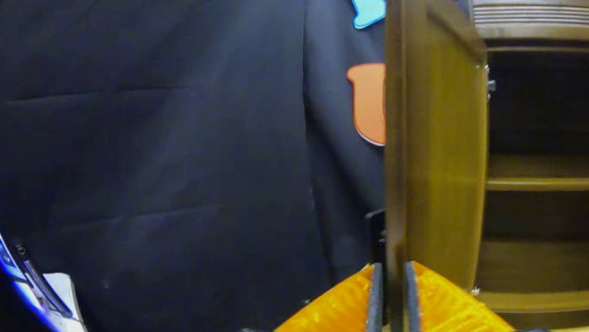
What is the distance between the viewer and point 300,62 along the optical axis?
2.677 ft

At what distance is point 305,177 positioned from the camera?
0.870 metres

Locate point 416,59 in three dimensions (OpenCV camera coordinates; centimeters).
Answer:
(5.0, -5.3, 10.8)

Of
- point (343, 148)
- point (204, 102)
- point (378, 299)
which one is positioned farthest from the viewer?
point (343, 148)

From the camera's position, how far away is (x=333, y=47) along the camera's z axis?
2.540 feet

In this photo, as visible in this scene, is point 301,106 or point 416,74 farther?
point 301,106

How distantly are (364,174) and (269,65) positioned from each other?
1.461ft

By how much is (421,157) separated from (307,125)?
77.7 cm

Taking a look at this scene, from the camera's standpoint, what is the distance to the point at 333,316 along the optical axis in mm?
92

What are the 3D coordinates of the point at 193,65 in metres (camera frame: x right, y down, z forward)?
(-0.270, -0.260, 0.643)

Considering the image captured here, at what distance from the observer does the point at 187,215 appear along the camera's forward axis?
26.59 inches

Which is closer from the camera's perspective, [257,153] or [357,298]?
[357,298]

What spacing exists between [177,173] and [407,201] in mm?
637

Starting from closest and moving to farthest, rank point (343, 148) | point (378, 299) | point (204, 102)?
1. point (378, 299)
2. point (204, 102)
3. point (343, 148)

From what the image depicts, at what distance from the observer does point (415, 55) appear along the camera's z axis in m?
0.107

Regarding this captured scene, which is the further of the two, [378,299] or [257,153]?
[257,153]

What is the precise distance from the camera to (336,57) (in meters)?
0.777

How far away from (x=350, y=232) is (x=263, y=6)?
82.9cm

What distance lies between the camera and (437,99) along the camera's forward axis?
12.2cm

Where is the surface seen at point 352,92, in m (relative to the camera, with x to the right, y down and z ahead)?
(0.157, -0.233, 0.770)

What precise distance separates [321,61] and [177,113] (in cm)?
45.0

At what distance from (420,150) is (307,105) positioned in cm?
78.0

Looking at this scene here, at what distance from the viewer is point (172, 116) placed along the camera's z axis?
637mm
